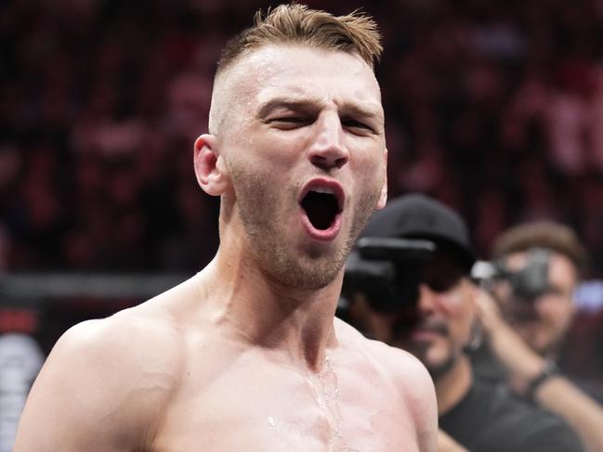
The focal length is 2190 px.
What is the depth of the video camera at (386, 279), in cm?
541.8
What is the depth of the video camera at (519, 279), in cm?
860.9
